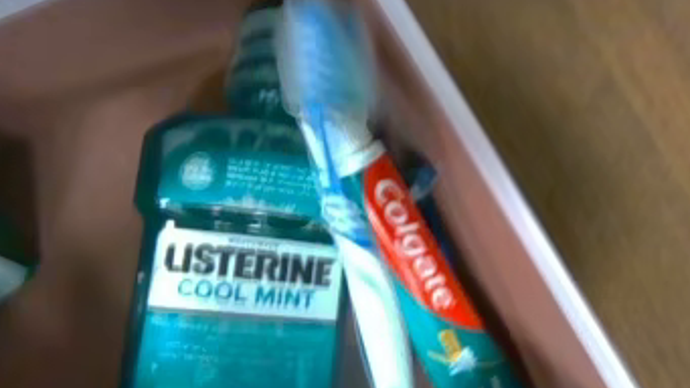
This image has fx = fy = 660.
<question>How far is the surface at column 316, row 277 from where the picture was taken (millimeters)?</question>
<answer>216 mm</answer>
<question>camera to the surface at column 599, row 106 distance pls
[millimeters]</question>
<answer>272 mm</answer>
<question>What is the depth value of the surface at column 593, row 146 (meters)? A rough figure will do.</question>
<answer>0.27 m</answer>
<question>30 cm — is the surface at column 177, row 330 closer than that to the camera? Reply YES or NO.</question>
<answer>YES</answer>
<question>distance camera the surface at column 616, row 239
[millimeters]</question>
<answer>265 mm</answer>
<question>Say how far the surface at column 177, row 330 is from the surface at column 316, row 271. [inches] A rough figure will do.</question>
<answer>2 in</answer>
